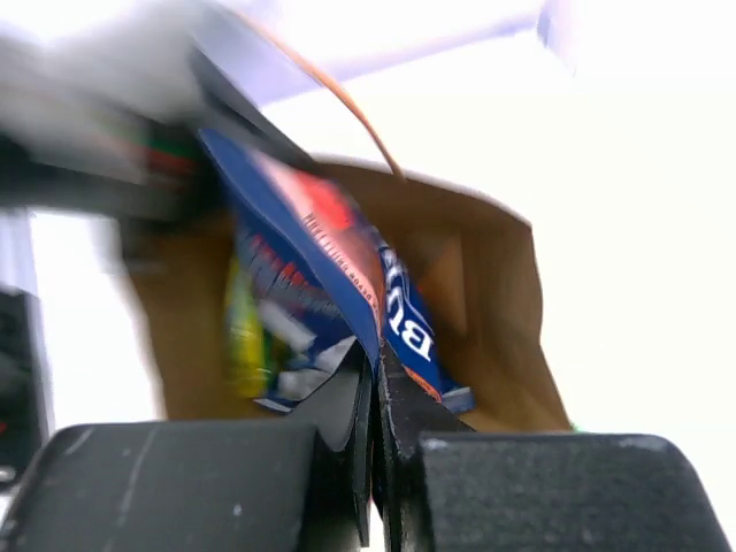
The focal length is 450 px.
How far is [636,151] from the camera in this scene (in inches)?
22.64

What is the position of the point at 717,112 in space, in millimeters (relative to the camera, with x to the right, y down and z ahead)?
(365, -184, 480)

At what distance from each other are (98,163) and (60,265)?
1.563 feet

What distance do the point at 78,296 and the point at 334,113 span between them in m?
0.372

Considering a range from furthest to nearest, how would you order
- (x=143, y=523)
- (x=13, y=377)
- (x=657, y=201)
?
(x=657, y=201), (x=13, y=377), (x=143, y=523)

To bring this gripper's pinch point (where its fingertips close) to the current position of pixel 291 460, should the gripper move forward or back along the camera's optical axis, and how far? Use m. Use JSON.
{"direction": "back", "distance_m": 0.116}

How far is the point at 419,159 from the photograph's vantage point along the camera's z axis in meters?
0.564

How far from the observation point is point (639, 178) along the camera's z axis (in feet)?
1.833

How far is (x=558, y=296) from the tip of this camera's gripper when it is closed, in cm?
40.0

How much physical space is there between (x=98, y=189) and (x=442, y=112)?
1.763 ft

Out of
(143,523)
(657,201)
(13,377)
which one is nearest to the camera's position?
(143,523)

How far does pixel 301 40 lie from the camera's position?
565 mm

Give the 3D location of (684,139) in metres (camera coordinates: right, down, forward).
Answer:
(0.363, -0.169, 0.527)

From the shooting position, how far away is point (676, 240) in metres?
0.525

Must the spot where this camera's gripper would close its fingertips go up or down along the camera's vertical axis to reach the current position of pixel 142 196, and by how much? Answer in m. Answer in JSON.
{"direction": "up", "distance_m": 0.044}

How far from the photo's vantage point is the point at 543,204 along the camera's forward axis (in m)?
0.541

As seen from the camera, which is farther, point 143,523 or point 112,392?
point 112,392

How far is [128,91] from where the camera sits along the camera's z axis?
10.6cm

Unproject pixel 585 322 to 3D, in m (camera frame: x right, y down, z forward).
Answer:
(0.224, 0.042, 0.484)

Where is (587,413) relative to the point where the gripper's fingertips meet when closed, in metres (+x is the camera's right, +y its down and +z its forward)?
(0.210, 0.111, 0.296)

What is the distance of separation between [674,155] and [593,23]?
8.19 inches

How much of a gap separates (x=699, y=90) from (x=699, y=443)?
1.226 ft

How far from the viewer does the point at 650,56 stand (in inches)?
20.95

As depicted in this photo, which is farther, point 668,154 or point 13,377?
point 668,154

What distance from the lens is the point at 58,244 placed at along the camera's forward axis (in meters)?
0.507

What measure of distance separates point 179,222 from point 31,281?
0.433m

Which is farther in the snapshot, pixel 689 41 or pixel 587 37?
pixel 587 37
